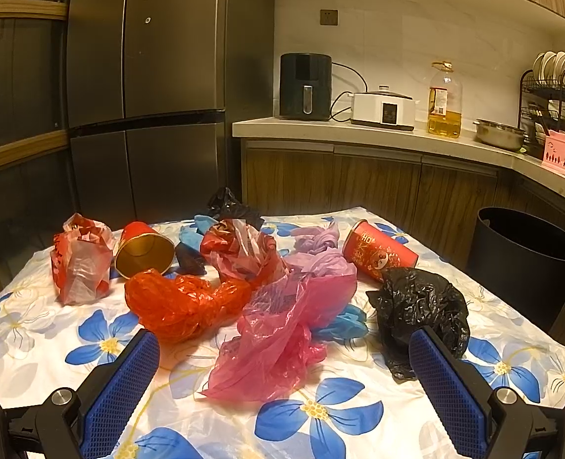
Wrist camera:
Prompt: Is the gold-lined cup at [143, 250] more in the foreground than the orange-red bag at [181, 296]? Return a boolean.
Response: false

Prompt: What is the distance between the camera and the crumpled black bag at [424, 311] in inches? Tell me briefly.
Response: Somewhere near 9.5 in.

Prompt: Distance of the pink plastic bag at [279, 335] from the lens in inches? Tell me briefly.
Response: Maybe 7.8 in.

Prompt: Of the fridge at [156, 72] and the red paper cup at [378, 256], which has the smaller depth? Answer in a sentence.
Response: The red paper cup is nearer the lens.

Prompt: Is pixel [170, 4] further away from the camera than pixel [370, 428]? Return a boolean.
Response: true

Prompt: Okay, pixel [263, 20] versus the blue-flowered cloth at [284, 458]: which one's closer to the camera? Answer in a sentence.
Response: Pretty sure it's the blue-flowered cloth at [284, 458].

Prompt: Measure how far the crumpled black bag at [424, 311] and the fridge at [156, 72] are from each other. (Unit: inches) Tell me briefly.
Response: ~38.6 in

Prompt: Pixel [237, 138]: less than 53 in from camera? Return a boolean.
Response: true

